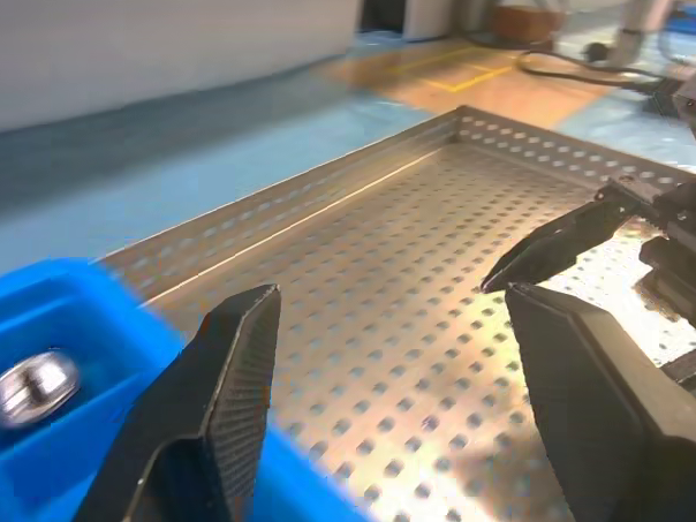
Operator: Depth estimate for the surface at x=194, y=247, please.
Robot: 27.8 centimeters.
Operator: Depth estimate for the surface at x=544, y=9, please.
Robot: 88.5 centimeters.
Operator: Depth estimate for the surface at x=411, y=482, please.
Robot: 18.9 centimeters.
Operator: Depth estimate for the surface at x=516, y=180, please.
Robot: 41.2 centimeters.
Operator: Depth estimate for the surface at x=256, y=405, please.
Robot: 8.3 centimeters.
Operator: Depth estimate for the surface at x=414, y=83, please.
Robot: 64.7 centimeters.
